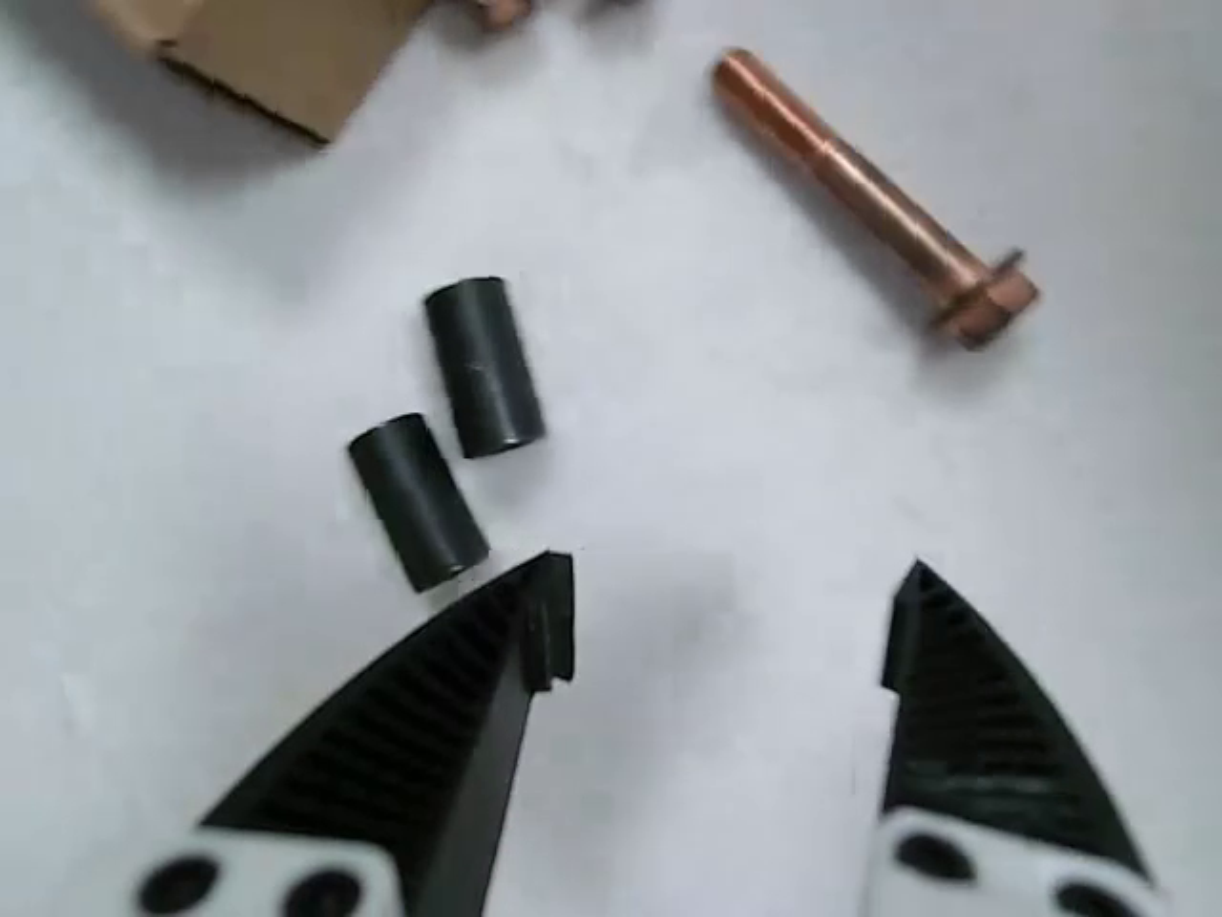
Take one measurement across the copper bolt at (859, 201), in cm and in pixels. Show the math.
Actual size ≈ 6.5 cm
Edges: (720, 99), (1017, 317)
Apparent size = sqrt((1017 - 720)^2 + (317 - 99)^2) = 368 px
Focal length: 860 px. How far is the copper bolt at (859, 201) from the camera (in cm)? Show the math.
Distance = focal length * actual size / apparent size = 860 * 6.5 / 368 = 15.2 cm
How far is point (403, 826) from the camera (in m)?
0.081
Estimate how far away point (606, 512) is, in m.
0.173
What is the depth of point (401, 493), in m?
0.167
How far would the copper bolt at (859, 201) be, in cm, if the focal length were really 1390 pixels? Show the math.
Distance = focal length * actual size / apparent size = 1390 * 6.5 / 368 = 24.6 cm
